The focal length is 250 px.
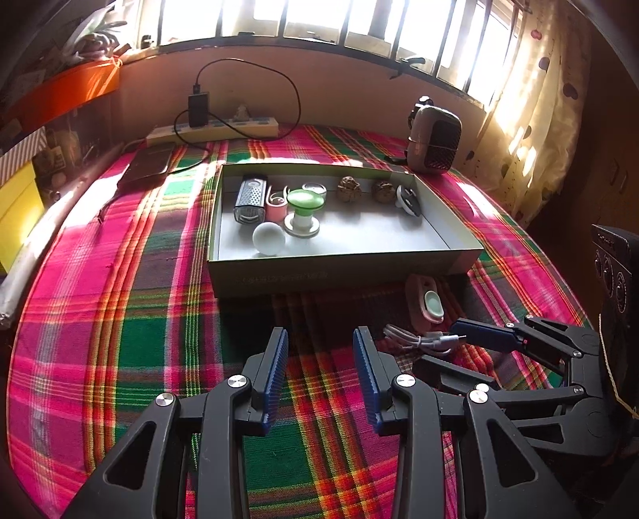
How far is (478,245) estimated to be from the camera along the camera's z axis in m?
0.207

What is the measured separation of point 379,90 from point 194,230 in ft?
1.835

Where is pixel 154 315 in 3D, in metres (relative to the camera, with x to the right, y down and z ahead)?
(-0.115, 0.031, 0.142)

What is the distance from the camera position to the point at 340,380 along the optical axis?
13.7 cm

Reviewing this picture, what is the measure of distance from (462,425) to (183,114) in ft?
1.980

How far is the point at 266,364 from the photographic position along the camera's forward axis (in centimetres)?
8.9

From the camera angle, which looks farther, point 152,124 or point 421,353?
point 152,124

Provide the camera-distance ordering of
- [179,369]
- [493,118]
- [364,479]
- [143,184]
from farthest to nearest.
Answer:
[493,118] → [143,184] → [179,369] → [364,479]

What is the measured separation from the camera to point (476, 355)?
0.161 m

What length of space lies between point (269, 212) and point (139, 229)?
135mm

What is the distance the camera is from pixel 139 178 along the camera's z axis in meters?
0.236

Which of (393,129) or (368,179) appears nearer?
(368,179)

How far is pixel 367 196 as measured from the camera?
289 millimetres

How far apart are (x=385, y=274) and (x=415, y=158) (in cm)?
31.0

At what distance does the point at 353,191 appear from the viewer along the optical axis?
250 millimetres

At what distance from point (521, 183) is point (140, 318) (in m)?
0.988

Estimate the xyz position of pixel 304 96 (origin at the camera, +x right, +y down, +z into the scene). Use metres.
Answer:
(-0.035, -0.404, 0.462)

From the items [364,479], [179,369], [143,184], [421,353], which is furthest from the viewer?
[143,184]

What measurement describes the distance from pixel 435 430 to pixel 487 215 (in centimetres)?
42.7

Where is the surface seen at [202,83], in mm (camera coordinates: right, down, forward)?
(-254, -407, 371)

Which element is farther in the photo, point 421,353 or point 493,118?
point 493,118

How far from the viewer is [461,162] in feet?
2.269

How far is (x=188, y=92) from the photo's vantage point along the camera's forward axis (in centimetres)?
37.3
